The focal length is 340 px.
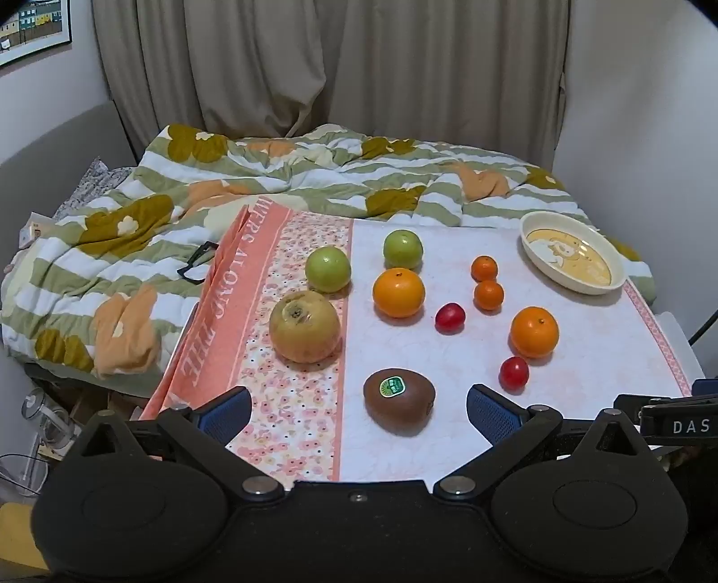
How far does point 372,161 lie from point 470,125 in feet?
2.083

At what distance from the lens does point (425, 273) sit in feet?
1.429

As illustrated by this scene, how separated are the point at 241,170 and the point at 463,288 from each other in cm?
88.0

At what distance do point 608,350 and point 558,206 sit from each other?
0.798 metres

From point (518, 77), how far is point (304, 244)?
1452 mm

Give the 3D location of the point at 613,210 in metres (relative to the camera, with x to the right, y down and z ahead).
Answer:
(0.946, -0.381, 0.937)

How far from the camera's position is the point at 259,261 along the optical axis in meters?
0.448

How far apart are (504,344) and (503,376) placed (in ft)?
0.185

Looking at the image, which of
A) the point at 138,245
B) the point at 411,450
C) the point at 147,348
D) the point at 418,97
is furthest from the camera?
the point at 418,97

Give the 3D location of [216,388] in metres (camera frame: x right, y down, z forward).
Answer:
(-0.144, 0.076, 0.312)

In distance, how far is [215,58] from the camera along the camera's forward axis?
1.014 metres

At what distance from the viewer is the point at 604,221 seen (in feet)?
3.280

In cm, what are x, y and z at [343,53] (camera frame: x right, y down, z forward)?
(-6.7, -109.6, 110.1)

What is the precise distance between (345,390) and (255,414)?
0.090 meters

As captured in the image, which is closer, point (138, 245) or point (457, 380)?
point (457, 380)

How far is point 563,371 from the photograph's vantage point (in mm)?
326

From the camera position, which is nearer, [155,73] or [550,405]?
[550,405]

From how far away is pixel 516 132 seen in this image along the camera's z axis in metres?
1.363

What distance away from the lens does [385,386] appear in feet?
0.910

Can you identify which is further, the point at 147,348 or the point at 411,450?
the point at 147,348

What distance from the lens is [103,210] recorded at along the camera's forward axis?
0.780 m

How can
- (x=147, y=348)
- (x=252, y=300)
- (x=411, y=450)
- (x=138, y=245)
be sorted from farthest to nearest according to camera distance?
(x=138, y=245) → (x=147, y=348) → (x=252, y=300) → (x=411, y=450)

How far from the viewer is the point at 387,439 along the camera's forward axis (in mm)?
281
